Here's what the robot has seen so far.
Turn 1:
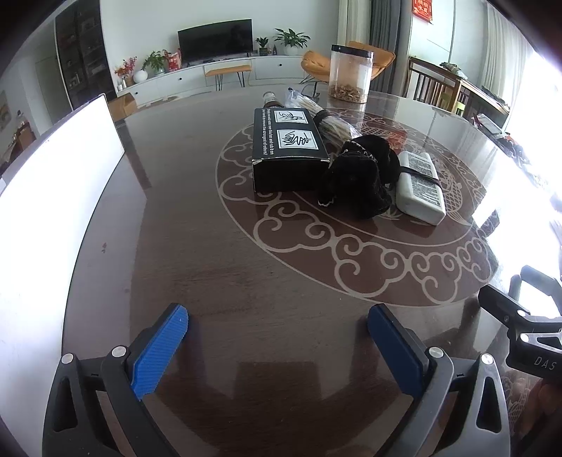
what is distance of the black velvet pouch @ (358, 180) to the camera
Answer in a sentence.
In this image, the depth of the black velvet pouch @ (358, 180) is roughly 134 mm.

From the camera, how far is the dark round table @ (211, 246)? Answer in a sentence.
The distance from the camera to the dark round table @ (211, 246) is 143 mm.

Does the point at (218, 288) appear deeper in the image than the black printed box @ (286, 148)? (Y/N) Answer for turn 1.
N.

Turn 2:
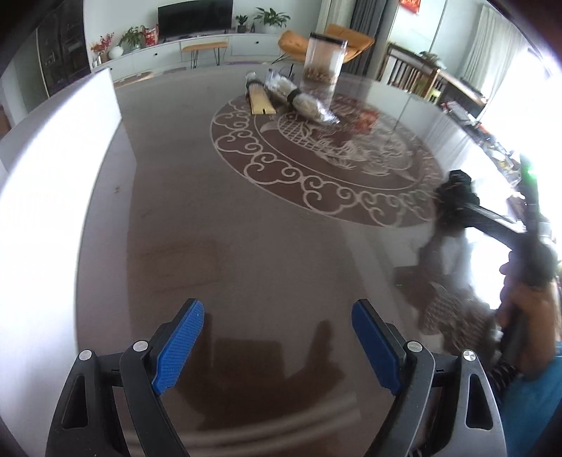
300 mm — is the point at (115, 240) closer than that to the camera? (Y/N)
Y.

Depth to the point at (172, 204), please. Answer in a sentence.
Along the camera's viewing axis, the point at (172, 204) is 167 mm out.

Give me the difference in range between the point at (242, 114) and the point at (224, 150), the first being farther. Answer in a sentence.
The distance from the camera to the point at (242, 114) exceeds that to the point at (224, 150) by 45 mm.

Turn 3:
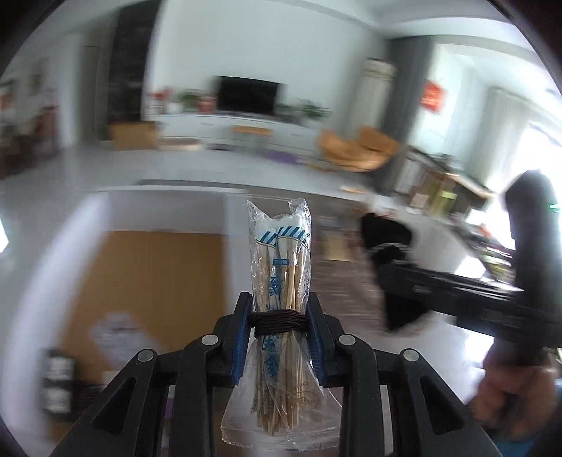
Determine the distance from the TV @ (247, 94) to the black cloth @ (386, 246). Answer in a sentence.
The Euclidean distance from the TV @ (247, 94) to the black cloth @ (386, 246) measures 3065 mm.

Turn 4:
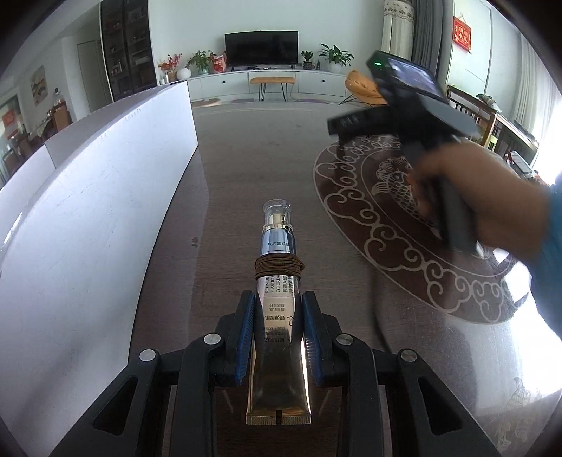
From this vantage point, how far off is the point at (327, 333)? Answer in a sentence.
By my estimate, the point at (327, 333) is 76 mm from the camera.

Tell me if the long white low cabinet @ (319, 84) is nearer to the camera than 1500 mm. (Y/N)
N.

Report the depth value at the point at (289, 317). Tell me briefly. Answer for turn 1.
The depth of the point at (289, 317) is 115 mm.

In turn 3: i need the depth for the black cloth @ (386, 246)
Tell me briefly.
The camera depth at the black cloth @ (386, 246) is 152 mm.

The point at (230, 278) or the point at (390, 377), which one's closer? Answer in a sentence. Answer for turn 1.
In the depth comparison of the point at (390, 377) and the point at (230, 278), the closer one is the point at (390, 377).

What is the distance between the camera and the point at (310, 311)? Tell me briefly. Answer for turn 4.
The point at (310, 311) sits 90 mm from the camera.

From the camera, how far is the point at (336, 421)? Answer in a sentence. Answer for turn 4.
The point at (336, 421) lies at roughly 83 mm from the camera.

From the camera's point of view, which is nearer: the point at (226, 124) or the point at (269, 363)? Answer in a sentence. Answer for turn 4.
Comparing the point at (226, 124) with the point at (269, 363), the nearer to the camera is the point at (269, 363).

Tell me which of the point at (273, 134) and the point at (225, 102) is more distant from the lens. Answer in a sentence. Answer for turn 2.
Of the point at (273, 134) and the point at (225, 102), the one sitting further away is the point at (225, 102).

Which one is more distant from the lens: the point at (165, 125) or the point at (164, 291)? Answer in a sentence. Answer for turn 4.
Between the point at (165, 125) and the point at (164, 291), the object deeper in the scene is the point at (165, 125).

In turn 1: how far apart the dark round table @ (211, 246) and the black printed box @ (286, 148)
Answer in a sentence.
As the crow flies, the dark round table @ (211, 246) to the black printed box @ (286, 148) is 90 mm.

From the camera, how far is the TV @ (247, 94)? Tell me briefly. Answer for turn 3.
The camera depth at the TV @ (247, 94) is 2413 mm.

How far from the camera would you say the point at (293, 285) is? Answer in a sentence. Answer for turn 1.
The range from the camera to the point at (293, 285) is 126 mm.

